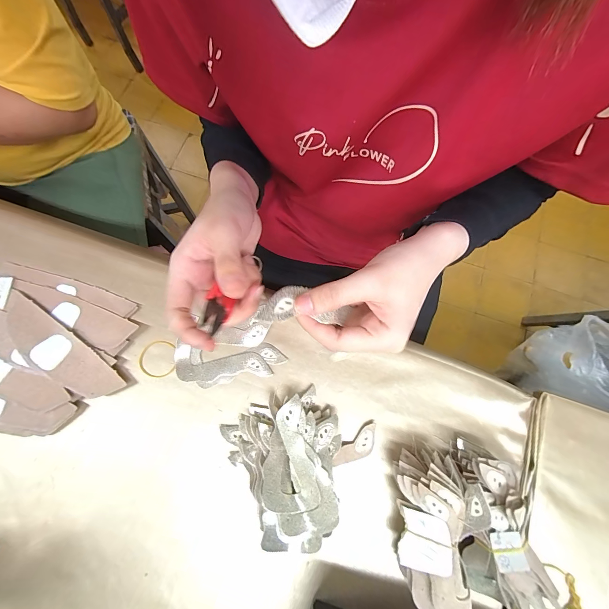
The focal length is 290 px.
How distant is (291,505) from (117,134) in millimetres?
723

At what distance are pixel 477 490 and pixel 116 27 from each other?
1.876 meters

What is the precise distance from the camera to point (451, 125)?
0.211 meters

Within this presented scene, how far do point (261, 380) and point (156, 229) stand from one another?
55.9cm

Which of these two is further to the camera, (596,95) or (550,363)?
(550,363)

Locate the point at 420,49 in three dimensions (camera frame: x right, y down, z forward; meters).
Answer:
(0.072, -0.158, 0.181)

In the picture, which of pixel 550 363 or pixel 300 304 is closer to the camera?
pixel 300 304

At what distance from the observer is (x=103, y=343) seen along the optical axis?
1.170ft

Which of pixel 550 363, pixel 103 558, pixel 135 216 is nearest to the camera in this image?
pixel 103 558

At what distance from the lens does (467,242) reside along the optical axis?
0.243 metres

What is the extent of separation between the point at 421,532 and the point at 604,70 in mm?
380

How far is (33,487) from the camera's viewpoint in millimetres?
324

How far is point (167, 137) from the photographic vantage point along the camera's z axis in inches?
51.08

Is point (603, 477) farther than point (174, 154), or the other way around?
point (174, 154)

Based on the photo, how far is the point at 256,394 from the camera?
1.172ft

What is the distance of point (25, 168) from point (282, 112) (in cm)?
52.9

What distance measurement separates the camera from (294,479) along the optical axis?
317mm

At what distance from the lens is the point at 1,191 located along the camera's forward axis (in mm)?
558

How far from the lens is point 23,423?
334mm

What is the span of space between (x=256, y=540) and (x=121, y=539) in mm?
145

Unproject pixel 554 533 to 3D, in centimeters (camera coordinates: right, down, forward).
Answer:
(27.3, 25.1, 32.1)

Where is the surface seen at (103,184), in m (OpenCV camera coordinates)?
(-0.392, -0.234, 0.571)

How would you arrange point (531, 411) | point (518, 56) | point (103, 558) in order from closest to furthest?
point (518, 56) < point (103, 558) < point (531, 411)
